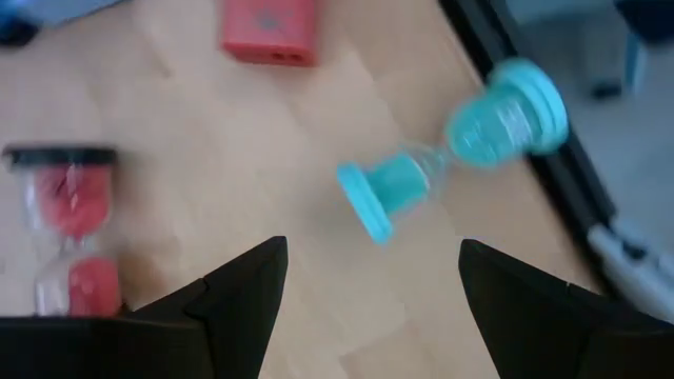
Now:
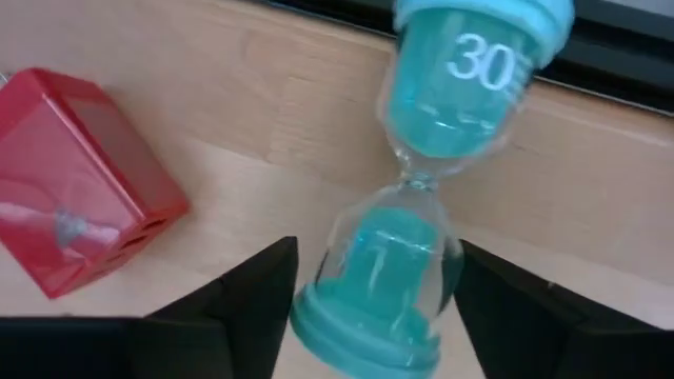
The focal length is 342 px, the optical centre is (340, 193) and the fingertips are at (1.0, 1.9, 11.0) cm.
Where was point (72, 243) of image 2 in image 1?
[258, 29]
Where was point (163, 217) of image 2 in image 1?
[304, 57]
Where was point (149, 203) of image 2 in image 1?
[308, 45]
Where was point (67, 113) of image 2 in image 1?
out of view
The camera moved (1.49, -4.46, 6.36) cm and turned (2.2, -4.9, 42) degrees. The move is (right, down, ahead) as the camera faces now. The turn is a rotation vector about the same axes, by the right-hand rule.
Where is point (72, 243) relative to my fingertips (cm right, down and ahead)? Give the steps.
Same point in image 1: (258, 29)
Lens distortion: small
Corrected for the turn = (258, 29) rotated by (-2.2, 4.9, -42) degrees = (207, 131)
Parallax in x = 207 - 72 = 135 px
Pixels from centre = 207 - 340 = -133 px
Depth = (focal length · move right - pixels from centre · move ahead) / parallax = (342 · 1.49 - (-133) · 6.36) / 135 = (509.58 - (-845.88)) / 135 = 1355.46 / 135 = 10.0 cm
Right of the camera = (x - centre x) · depth / focal length = (72 - 340) · 10.0 / 342 = -7.8 cm
Down from the camera = (y - centre y) · depth / focal length = (243 - 193) · 10.0 / 342 = 1.5 cm
From the fingertips = (right, down, depth) - fingertips = (-7.8, 1.5, 10.0) - (1.0, 1.9, 11.0) = (-8.8, -0.4, -1.0) cm
Between the fingers? no
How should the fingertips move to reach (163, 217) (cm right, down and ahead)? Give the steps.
Same point in image 1: (304, 57)
Lens distortion: small
Corrected for the turn = (304, 57) rotated by (-2.2, 4.9, -42) degrees = (256, 120)
Parallax in y = 120 - 217 = -97 px
Pixels from centre = 120 - 193 = -73 px
Depth = (focal length · move down - pixels from centre · move ahead) / parallax = (342 · (-4.46) - (-73) · 6.36) / (-97) = (-1525.32 - (-464.28)) / (-97) = -1061.04 / (-97) = 10.9 cm
Right of the camera = (x - centre x) · depth / focal length = (163 - 340) · 10.9 / 342 = -5.6 cm
Down from the camera = (y - centre y) · depth / focal length = (217 - 193) · 10.9 / 342 = 0.8 cm
From the fingertips = (right, down, depth) - fingertips = (-5.6, 0.8, 10.9) - (1.0, 1.9, 11.0) = (-6.6, -1.1, -0.1) cm
Between the fingers? no
